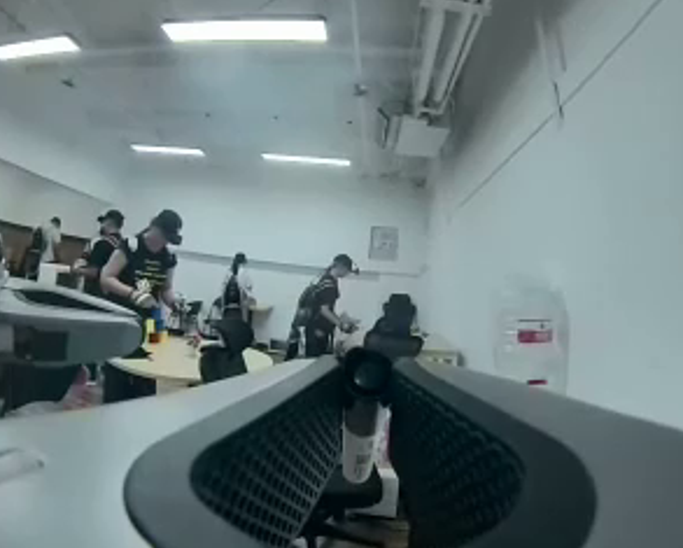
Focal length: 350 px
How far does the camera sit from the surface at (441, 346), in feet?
10.4 ft
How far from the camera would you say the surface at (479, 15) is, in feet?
4.8 ft
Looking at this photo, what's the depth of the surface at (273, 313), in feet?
18.8 ft
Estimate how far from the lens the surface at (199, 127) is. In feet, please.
16.0 ft
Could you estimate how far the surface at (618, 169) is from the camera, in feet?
3.2 ft
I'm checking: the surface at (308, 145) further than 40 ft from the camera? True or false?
false
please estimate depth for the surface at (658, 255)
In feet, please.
2.7 ft
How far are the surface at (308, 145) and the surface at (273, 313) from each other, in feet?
8.8 ft
